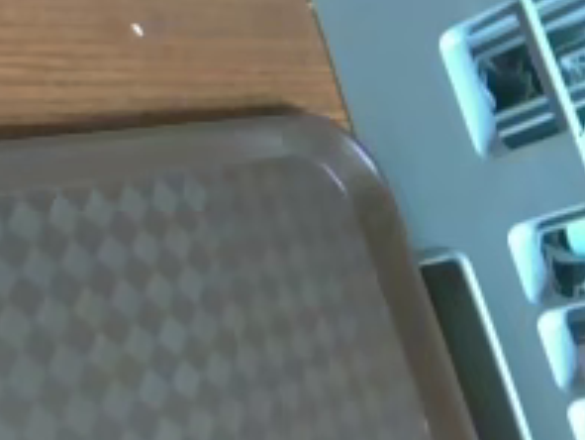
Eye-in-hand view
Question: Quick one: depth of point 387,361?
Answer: 47.2 centimetres

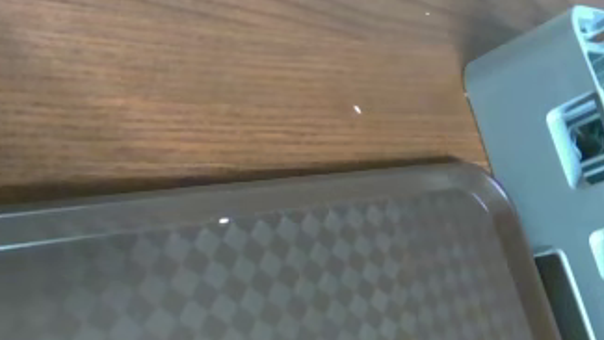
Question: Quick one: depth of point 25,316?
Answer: 25.5 centimetres

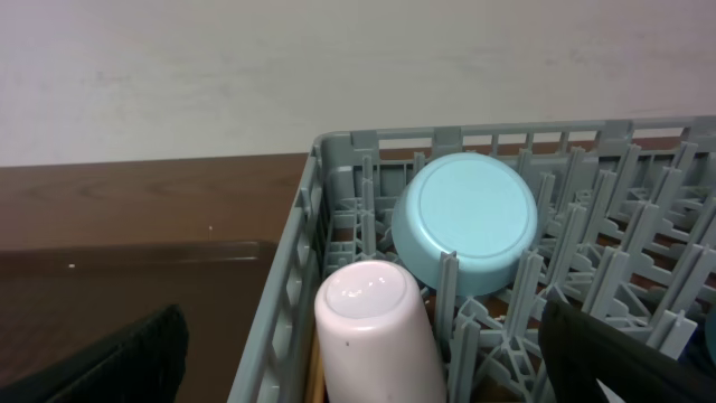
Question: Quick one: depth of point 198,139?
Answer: 61.3 centimetres

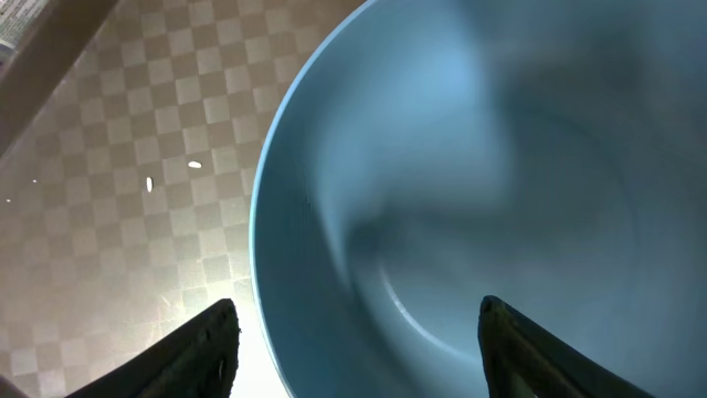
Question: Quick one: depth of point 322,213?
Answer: 15.4 centimetres

